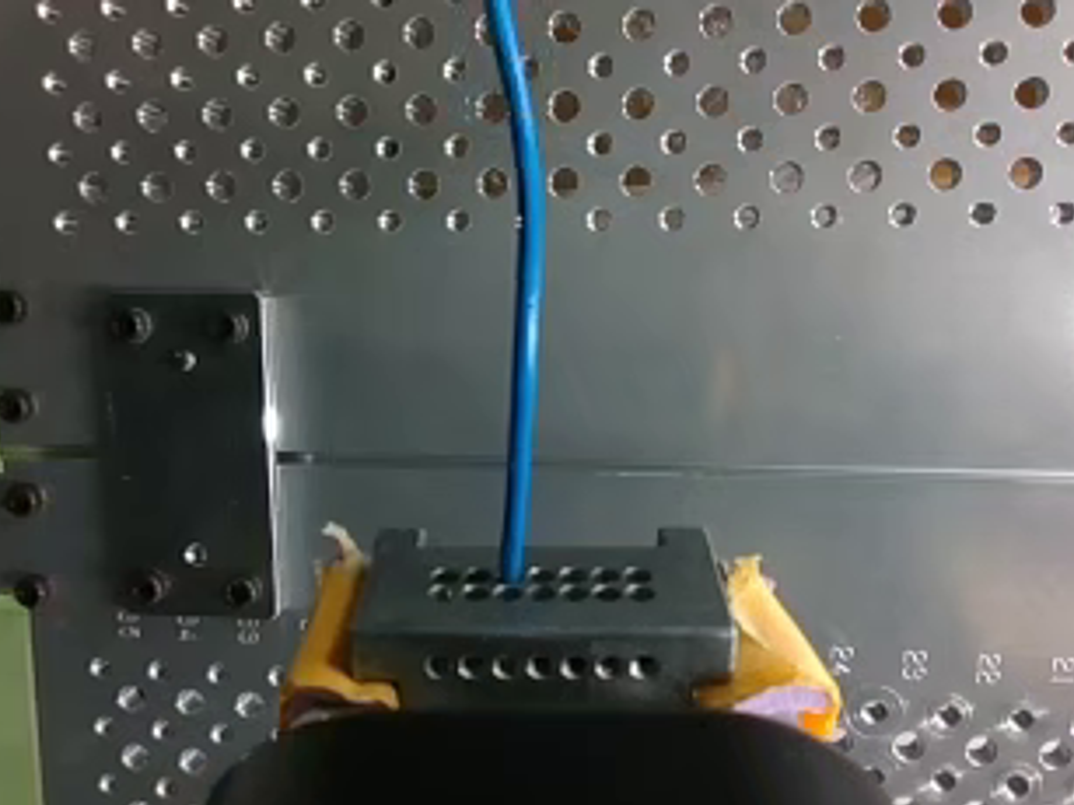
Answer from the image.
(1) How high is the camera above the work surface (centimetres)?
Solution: roughly 29.9 cm
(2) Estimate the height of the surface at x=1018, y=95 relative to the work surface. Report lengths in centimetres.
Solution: roughly 0.0 cm
